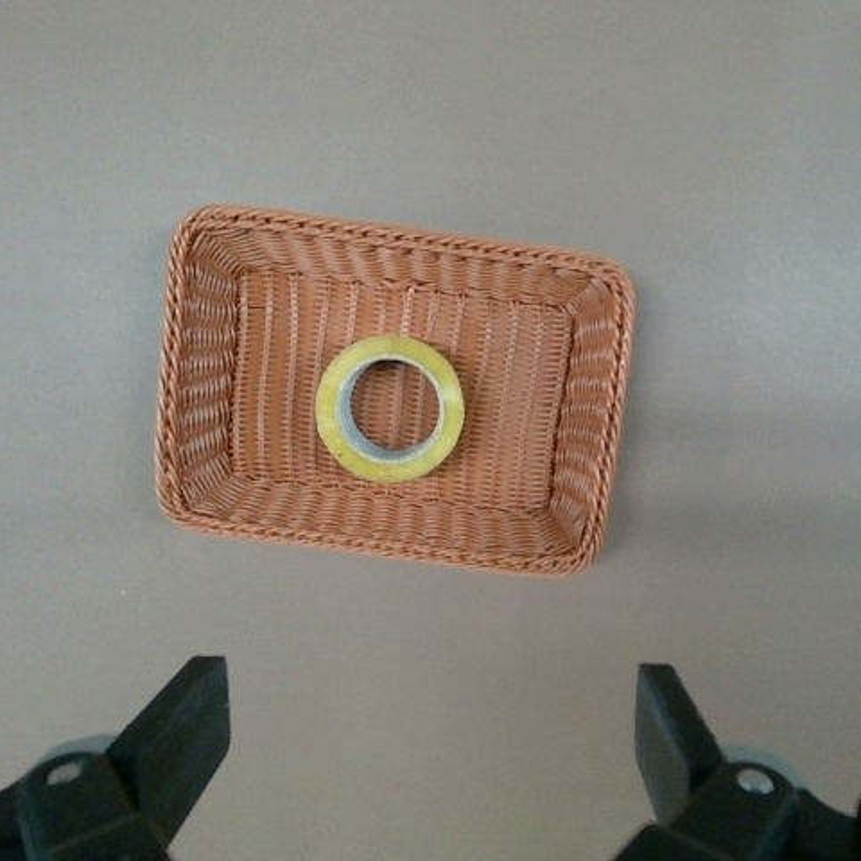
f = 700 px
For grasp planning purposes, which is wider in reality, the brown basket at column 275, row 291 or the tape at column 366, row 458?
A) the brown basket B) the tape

A)

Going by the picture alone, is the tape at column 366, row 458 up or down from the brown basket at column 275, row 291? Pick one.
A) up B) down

B)

